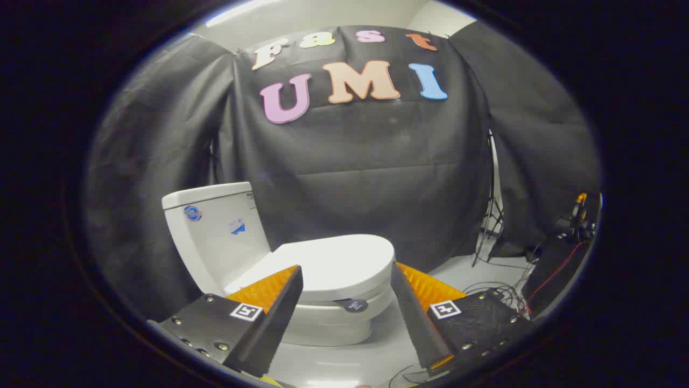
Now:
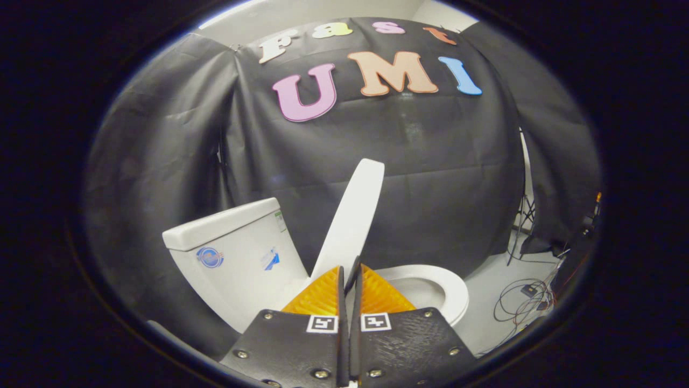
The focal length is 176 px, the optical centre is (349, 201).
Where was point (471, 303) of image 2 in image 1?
hidden
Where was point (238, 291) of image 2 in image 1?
[207, 242]
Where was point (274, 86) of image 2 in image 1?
[261, 92]
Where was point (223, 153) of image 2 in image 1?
[215, 146]
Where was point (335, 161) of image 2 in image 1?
[304, 157]
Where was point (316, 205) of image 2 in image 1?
[285, 193]
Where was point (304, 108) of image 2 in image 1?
[283, 112]
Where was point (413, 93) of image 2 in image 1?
[375, 99]
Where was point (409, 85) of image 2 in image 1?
[372, 92]
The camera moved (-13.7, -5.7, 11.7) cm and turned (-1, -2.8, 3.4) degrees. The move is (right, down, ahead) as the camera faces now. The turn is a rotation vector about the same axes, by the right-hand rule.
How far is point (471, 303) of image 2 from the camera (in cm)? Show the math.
In image 1: hidden, so can't triangulate
Depth ~ 51.8 cm
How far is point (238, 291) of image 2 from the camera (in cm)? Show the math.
In image 1: (207, 242)
Lens distortion: too large to triangulate
Depth ~ 23.9 cm
